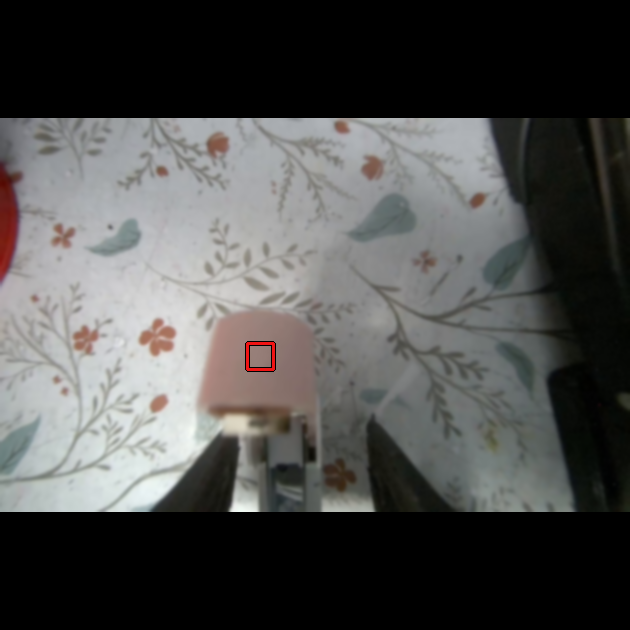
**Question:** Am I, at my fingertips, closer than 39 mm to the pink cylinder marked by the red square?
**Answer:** no

